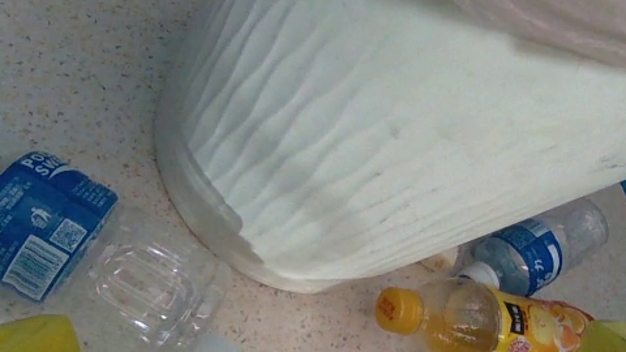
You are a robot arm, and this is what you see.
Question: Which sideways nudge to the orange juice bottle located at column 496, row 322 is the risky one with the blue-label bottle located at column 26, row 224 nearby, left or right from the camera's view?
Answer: Left.

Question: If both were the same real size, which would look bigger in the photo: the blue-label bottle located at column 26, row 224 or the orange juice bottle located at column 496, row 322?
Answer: The blue-label bottle.

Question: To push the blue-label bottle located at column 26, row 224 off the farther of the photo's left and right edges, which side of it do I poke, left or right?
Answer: Left.

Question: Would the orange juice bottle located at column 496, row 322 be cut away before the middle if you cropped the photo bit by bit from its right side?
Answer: Yes.

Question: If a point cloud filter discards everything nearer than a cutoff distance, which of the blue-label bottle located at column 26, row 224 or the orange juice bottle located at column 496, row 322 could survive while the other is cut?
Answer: The orange juice bottle.

